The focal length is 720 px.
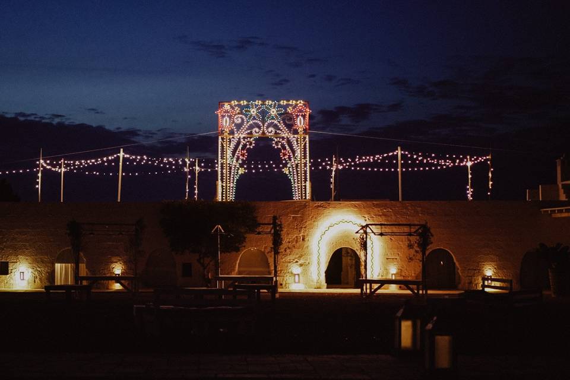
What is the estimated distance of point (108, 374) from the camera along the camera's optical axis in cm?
731

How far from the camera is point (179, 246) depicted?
73.3 feet

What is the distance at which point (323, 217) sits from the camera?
2286cm

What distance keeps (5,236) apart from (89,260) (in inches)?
115

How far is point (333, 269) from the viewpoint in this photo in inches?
1075

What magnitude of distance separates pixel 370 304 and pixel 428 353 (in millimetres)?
9038

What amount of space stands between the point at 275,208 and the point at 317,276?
253 cm

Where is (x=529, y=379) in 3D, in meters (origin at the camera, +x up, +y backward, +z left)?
(-1.95, -7.41, -2.52)

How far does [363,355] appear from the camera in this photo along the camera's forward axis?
28.6ft

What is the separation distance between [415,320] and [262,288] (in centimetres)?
736

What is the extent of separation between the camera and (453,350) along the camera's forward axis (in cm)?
716

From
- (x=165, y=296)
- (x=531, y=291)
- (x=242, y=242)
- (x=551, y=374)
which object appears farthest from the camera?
(x=242, y=242)

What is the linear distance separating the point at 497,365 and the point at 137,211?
16.7 metres

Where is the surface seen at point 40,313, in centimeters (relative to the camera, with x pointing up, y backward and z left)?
(-227, -1323, 449)

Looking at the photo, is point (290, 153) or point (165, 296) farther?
point (290, 153)

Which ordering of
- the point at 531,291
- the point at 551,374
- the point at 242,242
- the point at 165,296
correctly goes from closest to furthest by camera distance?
the point at 551,374, the point at 531,291, the point at 165,296, the point at 242,242

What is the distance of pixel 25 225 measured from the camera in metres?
23.1

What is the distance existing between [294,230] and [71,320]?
1154cm

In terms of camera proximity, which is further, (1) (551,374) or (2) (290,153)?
(2) (290,153)

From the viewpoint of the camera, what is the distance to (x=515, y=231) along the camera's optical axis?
22.5 metres

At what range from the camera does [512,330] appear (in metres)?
11.3

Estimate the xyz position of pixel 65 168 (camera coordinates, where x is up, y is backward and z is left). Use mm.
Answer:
(773, -26438, 8069)

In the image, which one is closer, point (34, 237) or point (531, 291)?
point (531, 291)
